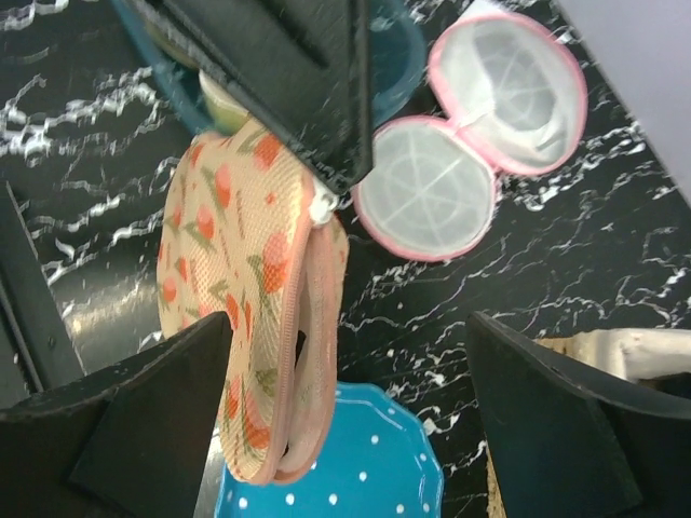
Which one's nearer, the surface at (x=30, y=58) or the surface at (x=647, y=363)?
Between the surface at (x=30, y=58) and the surface at (x=647, y=363), the one that comes first in depth is the surface at (x=647, y=363).
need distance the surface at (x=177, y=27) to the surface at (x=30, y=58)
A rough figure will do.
The 3D distance between the surface at (x=177, y=27) and the surface at (x=30, y=58) comes to 454 millimeters.
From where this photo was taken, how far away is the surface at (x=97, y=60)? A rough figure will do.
The surface at (x=97, y=60) sits 438 millimeters from the camera.
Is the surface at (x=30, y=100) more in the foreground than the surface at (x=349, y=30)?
No.
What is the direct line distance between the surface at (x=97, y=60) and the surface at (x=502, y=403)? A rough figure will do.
Measured point to point, the surface at (x=97, y=60) and the surface at (x=502, y=403) are 511 millimeters apart.
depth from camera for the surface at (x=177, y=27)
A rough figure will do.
From where the picture was taken, the surface at (x=177, y=27) is about 104 millimeters away.
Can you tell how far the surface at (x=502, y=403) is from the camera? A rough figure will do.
Along the camera's viewing axis, the surface at (x=502, y=403) is 111 millimeters out.
